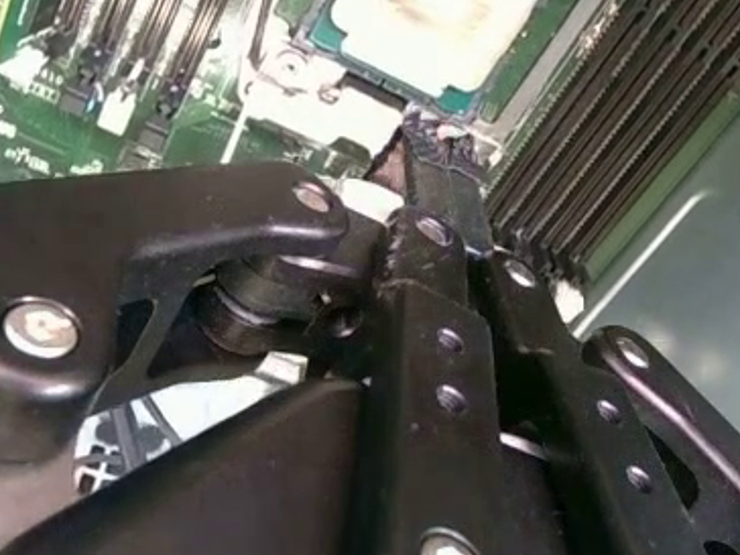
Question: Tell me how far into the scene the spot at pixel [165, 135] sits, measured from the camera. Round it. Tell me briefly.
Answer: About 22 cm from the camera.

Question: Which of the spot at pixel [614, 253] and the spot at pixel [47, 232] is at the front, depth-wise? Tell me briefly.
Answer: The spot at pixel [47, 232] is closer.

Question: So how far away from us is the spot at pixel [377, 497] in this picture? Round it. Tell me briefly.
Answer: About 7 cm from the camera.

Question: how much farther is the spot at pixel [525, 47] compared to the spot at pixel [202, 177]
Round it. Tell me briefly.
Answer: 10 cm behind.

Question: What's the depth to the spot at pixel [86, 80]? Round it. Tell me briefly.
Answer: That's 20 cm.

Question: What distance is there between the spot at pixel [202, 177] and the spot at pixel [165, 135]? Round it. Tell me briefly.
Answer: approx 12 cm

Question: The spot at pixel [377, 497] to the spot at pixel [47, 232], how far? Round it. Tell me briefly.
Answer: Approximately 4 cm.

